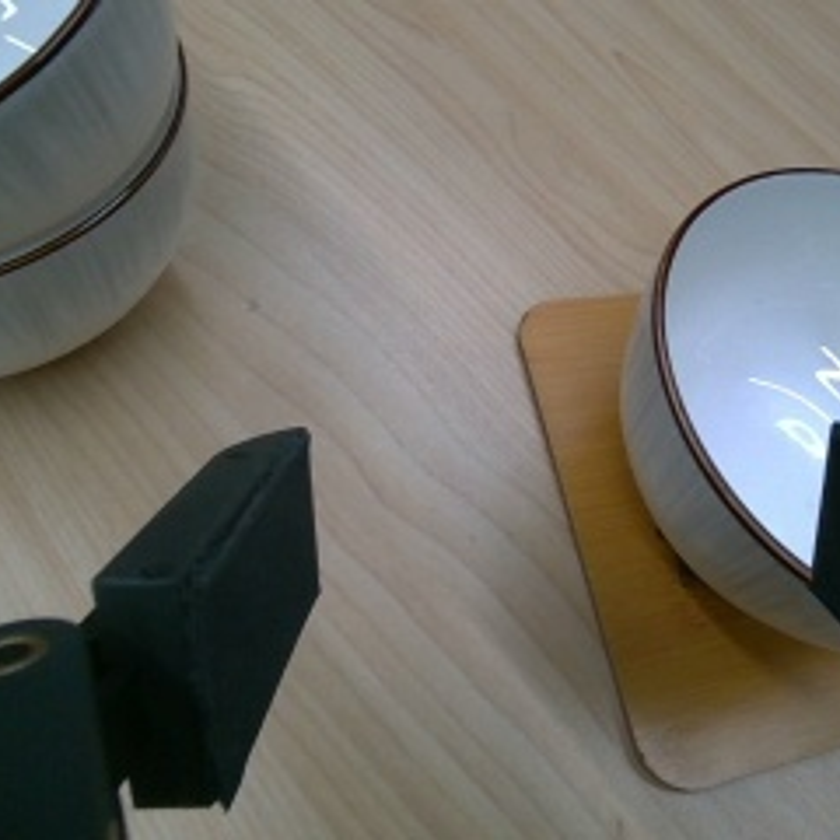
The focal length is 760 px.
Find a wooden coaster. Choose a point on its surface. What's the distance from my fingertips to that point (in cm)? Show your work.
Where the fingertips would meet: pixel (565, 478), depth ≈ 11.2 cm
Wooden coaster: pixel (740, 701), depth ≈ 18.7 cm
Forward = object depth - fingertip depth = 18.7 - 11.2 = 7.5 cm
Right of the fingertips ≈ 4.9 cm
Down from the fingertips ≈ 6.1 cm
Straight-line distance = sqrt(forward^2 + right^2 + down^2) = sqrt(7.5^2 + 4.9^2 + 6.1^2) = 10.8 cm
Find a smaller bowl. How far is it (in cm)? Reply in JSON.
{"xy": [838, 306], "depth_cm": 20.8}
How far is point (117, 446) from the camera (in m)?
0.189
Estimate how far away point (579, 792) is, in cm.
17.4
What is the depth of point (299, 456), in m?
0.090
